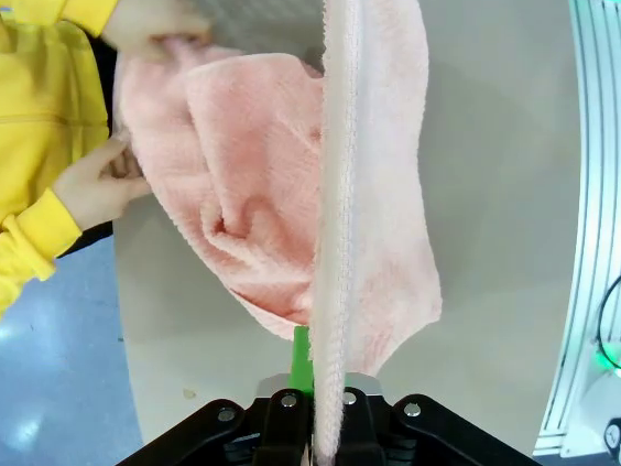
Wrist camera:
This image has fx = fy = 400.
How long would a straight line from pixel column 246, row 129 to pixel column 273, row 93 be in mm? Digits only.
=> 48
does pixel column 246, row 1 sit further than 800 millimeters away from the lens
=> No
Given pixel column 605, row 13 and pixel column 558, row 0, return the one farther from the camera.
=> pixel column 605, row 13
Estimate depth: pixel column 28, row 36. (in mm) Digits only.
=> 332
Compute the depth of pixel column 536, row 273 in camera coordinates. (in mm) Digits only.
=> 422
what is distance of pixel column 273, row 93 to the camera
(in mm) Digits only.
=> 402
